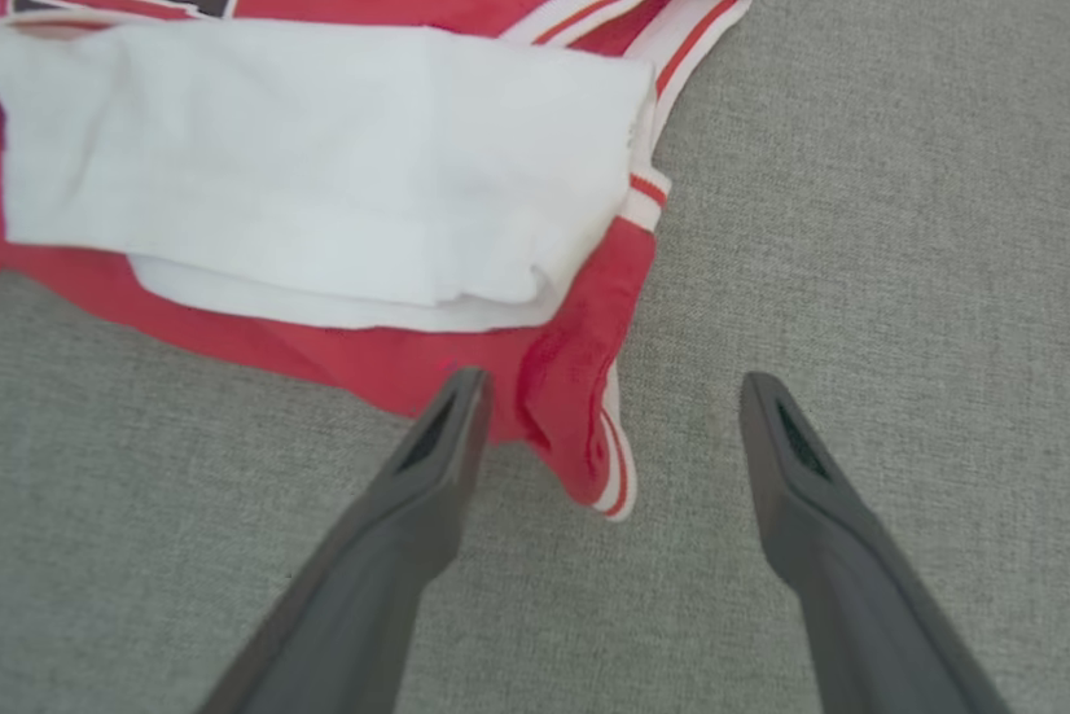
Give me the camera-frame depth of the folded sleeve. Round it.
Approximately 0.12 m.
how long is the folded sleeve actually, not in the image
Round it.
Roughly 0.11 m.
